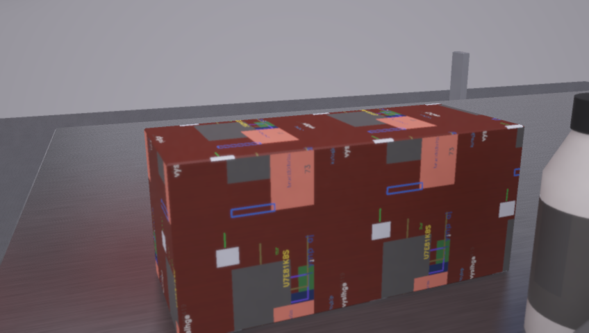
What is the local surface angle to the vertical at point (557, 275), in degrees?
0 degrees.

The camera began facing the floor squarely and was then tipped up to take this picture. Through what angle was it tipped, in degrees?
74 degrees.

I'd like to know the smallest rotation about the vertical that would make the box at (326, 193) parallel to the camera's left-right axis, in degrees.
21 degrees.

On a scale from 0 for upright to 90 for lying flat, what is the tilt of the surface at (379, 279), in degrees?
0 degrees.

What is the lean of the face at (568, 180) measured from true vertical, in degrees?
26 degrees.

